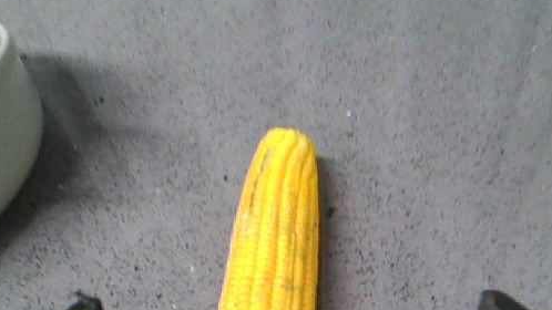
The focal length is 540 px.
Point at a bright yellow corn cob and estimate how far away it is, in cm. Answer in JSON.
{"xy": [268, 296], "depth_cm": 26.5}
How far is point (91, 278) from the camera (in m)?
0.338
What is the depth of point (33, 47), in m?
0.512
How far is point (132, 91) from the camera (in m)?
0.457
